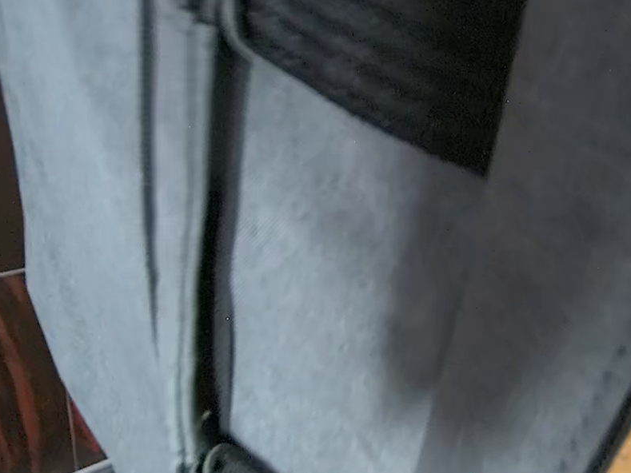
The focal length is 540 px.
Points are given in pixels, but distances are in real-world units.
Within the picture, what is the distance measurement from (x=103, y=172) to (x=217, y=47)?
0.085m

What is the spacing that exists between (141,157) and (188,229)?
0.024m

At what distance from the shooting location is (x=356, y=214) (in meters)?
0.107

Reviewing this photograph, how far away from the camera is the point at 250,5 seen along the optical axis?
106 mm

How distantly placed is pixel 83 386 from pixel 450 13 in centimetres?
29.1

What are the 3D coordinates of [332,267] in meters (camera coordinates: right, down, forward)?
(0.005, 0.006, 0.116)

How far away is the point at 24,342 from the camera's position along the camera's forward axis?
671 millimetres

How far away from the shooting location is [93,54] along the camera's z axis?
167 millimetres

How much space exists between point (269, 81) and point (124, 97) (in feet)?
0.189

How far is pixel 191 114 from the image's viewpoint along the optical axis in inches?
4.97

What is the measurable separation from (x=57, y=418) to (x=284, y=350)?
0.743m

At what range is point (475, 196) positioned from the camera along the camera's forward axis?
0.291 feet

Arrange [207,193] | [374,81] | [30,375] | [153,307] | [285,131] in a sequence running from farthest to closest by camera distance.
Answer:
[30,375] > [153,307] > [207,193] > [285,131] > [374,81]

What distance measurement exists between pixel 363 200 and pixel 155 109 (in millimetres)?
58

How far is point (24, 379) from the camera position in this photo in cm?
71.1

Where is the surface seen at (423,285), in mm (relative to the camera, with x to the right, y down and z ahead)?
(21, 9, 104)

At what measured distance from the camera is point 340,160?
0.105 meters

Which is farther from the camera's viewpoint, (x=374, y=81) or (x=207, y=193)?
(x=207, y=193)

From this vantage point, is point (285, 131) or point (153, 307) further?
point (153, 307)

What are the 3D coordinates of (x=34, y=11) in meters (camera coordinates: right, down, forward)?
(-0.081, -0.064, 0.209)

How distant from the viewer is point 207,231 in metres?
0.139

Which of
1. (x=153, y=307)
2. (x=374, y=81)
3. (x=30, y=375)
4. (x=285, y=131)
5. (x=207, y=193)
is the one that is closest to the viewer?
(x=374, y=81)
